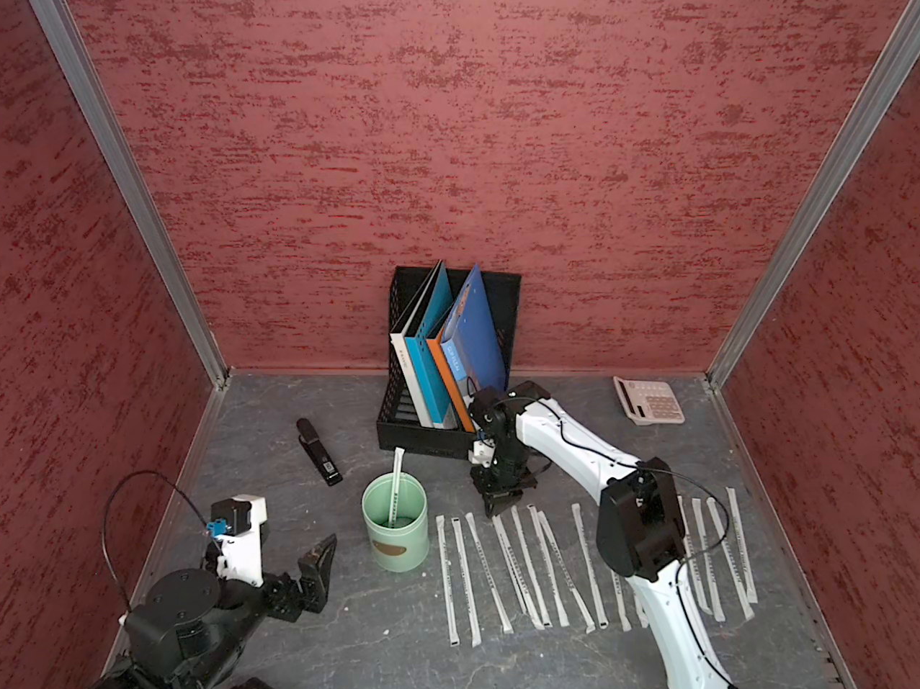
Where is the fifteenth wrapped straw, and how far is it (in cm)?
(441, 529), 97.5 cm
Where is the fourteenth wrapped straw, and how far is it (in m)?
(464, 574), 0.918 m
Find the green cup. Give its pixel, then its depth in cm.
(398, 548), 85.5 cm
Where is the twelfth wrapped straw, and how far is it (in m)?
(732, 502), 1.013 m
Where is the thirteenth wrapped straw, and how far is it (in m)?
(501, 602), 0.889 m
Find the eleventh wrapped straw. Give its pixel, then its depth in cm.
(697, 507), 100.7 cm
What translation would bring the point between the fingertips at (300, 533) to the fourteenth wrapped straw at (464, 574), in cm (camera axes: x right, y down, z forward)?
21.2, 13.0, 27.2
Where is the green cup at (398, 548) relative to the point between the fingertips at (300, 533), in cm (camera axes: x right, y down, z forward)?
10.3, 6.8, 20.9
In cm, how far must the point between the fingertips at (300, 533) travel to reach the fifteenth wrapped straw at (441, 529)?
37.6
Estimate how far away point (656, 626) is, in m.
0.66
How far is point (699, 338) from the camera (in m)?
1.19
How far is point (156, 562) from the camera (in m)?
0.98
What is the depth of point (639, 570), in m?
0.62
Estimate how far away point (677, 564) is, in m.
0.64
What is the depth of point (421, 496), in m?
0.85
